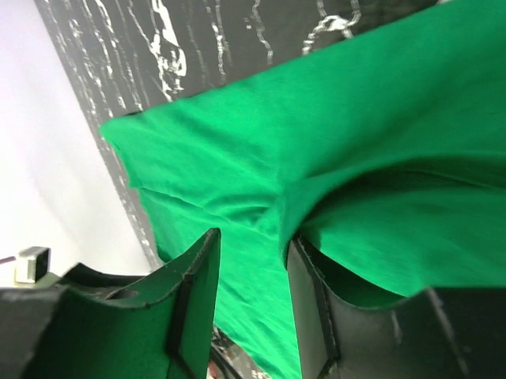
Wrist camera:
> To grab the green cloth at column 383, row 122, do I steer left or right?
Relative to my fingers, the green cloth at column 383, row 122 is on my right.
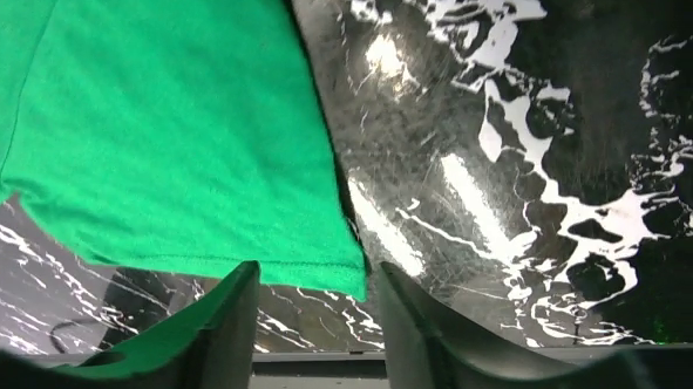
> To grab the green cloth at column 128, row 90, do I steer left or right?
Relative to my fingers, the green cloth at column 128, row 90 is on my left.
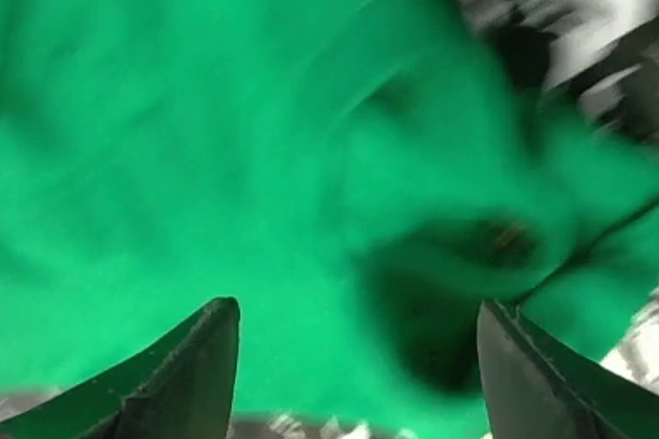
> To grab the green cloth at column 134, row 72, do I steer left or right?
Relative to my fingers, the green cloth at column 134, row 72 is on my left.
